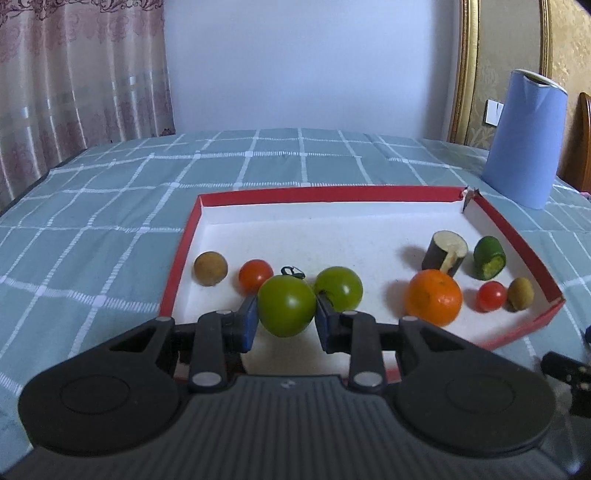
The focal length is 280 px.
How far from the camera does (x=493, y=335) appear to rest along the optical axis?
6.32 inches

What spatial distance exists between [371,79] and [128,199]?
3.021 feet

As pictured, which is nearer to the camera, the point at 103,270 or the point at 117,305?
the point at 117,305

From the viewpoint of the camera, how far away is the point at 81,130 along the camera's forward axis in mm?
695

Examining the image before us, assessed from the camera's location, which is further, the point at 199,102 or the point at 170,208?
the point at 199,102

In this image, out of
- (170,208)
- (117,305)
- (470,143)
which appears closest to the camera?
(117,305)

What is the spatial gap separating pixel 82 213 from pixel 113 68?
923mm

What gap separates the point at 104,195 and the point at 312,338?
0.348 m

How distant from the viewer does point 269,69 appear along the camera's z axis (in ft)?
3.092

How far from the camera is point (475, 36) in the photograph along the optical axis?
571 millimetres

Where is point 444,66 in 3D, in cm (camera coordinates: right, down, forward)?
(57.0, -61.7, 75.5)

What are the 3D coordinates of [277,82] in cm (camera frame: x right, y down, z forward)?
(-4.6, -59.4, 96.9)

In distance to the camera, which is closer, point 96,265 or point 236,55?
point 96,265

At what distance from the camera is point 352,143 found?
51.2 cm

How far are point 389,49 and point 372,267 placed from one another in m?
0.942

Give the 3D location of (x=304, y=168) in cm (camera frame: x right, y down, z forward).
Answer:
(2.2, -9.5, 39.5)

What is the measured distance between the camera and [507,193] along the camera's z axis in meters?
0.357

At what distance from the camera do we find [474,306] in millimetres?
185

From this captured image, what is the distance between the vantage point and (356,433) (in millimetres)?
43

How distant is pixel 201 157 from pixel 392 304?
0.374 m

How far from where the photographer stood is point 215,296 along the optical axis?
0.198 meters

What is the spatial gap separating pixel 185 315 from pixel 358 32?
40.99 inches

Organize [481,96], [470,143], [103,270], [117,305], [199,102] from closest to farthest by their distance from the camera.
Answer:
[117,305] → [103,270] → [481,96] → [470,143] → [199,102]
